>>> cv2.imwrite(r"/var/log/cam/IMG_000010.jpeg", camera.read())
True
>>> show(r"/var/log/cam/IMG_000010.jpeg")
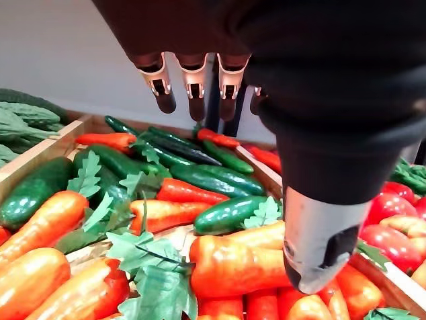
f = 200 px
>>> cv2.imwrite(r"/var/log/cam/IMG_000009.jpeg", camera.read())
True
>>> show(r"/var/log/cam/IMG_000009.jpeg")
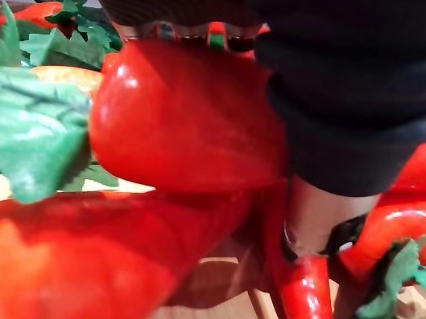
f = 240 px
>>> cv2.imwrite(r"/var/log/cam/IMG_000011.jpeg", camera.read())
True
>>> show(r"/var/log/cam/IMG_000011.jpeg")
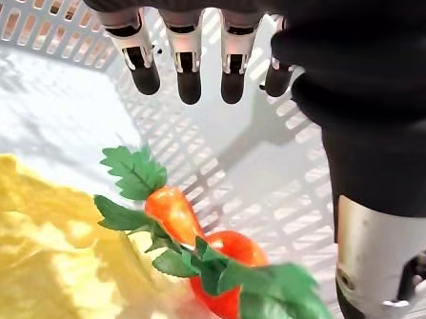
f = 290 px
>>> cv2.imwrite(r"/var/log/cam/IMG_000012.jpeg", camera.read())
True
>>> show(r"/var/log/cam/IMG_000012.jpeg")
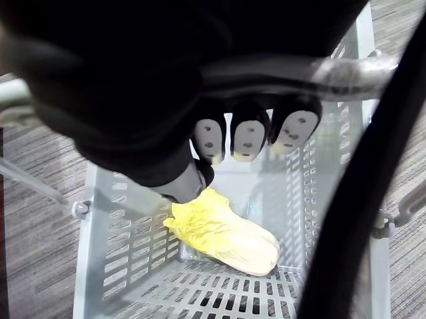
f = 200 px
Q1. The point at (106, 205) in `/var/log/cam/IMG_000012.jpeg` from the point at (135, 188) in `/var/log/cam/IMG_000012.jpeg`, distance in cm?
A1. 4.5 centimeters

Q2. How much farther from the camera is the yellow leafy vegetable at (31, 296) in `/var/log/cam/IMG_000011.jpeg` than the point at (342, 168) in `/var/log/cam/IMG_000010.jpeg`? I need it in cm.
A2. 10.7 centimeters

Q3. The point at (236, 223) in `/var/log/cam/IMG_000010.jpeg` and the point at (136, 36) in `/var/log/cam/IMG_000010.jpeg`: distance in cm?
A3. 25.3 centimeters

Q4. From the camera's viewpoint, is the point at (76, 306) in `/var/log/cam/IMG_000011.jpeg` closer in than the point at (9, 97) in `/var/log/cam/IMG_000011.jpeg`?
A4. Yes

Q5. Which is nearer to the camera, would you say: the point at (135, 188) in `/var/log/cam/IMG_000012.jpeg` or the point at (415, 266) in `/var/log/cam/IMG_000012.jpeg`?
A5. The point at (135, 188) in `/var/log/cam/IMG_000012.jpeg`

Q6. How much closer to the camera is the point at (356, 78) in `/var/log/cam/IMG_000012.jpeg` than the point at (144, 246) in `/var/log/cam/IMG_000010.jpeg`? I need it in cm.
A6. 9.6 centimeters

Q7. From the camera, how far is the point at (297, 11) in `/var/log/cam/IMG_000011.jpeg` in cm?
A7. 6.1 centimeters

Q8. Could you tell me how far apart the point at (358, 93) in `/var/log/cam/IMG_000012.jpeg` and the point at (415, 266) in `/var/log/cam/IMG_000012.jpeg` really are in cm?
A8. 58.4 centimeters

